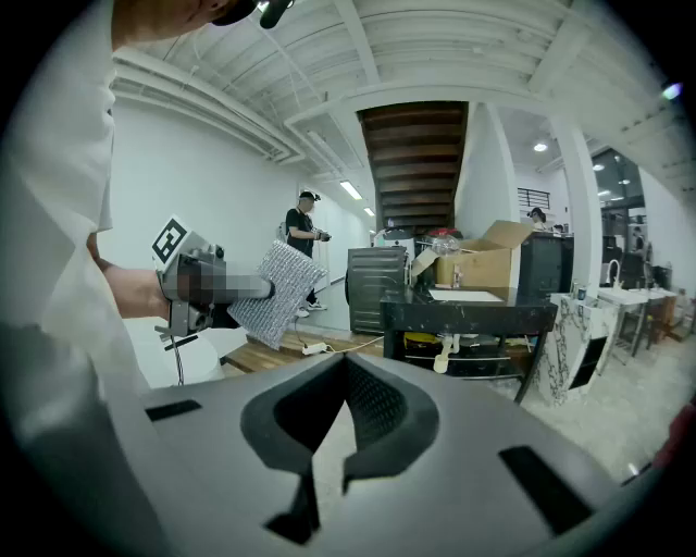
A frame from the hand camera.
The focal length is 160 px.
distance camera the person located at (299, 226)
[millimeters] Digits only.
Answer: 1662
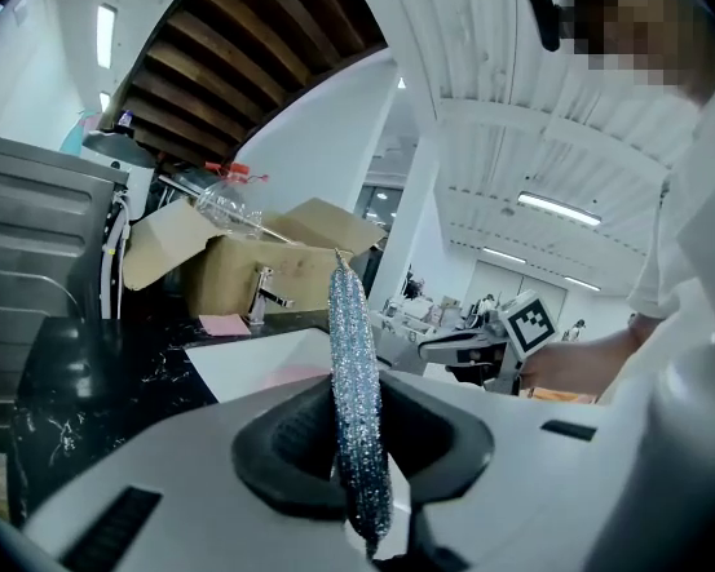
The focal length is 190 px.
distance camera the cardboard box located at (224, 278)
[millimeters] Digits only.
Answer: 451
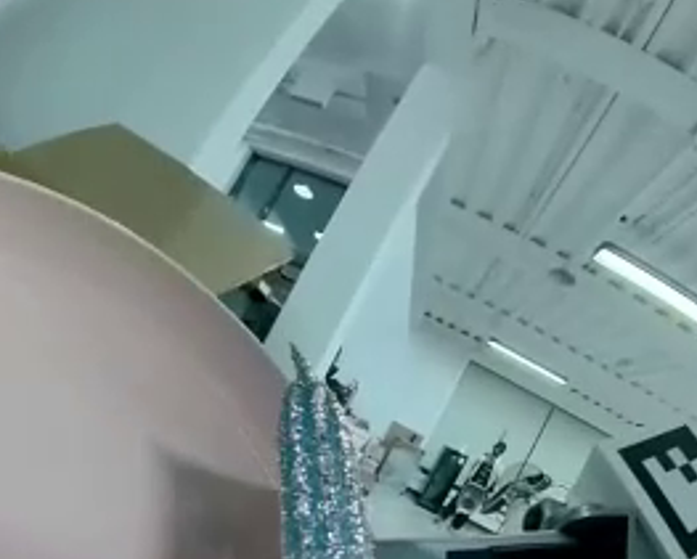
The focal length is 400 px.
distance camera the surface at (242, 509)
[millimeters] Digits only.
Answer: 138
